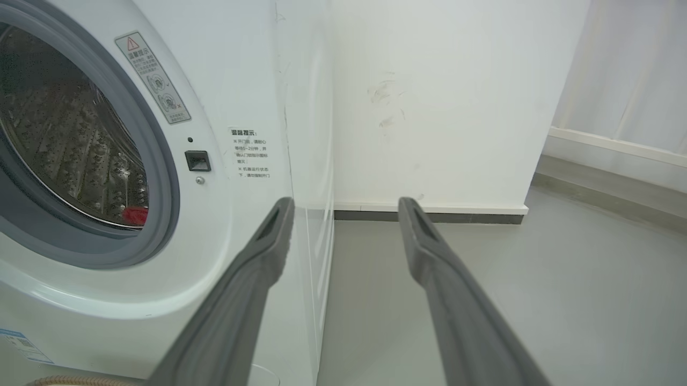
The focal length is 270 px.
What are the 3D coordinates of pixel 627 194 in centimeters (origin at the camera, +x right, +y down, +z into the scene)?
(119.8, 2.0, 106.6)

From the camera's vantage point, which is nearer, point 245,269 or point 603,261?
point 245,269

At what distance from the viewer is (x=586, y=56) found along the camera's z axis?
1110 millimetres

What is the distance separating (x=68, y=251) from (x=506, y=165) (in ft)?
3.492

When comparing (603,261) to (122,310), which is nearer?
(122,310)

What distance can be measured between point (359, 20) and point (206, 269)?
2.315 feet

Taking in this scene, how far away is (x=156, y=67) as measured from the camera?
233 mm

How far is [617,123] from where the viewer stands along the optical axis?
1124 mm

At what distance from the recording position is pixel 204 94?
22.3 cm

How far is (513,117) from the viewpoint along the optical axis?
792 mm

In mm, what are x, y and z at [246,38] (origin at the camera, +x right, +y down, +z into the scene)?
(-74, -116, 202)

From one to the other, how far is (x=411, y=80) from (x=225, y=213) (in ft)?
2.212

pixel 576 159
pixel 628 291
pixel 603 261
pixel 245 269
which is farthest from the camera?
pixel 576 159

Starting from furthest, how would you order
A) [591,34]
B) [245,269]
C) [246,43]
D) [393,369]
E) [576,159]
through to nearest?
[576,159], [591,34], [393,369], [246,43], [245,269]

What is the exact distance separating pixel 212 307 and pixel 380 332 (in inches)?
25.23

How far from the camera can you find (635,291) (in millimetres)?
697

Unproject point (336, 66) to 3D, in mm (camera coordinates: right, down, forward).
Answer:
(-19, -358, 767)

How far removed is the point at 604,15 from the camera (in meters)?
1.021

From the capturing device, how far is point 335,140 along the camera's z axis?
877mm

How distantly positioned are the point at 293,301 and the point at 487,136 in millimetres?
768

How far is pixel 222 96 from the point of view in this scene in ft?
0.731

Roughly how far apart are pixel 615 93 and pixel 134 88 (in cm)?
164.6

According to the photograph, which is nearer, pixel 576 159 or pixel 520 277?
pixel 520 277
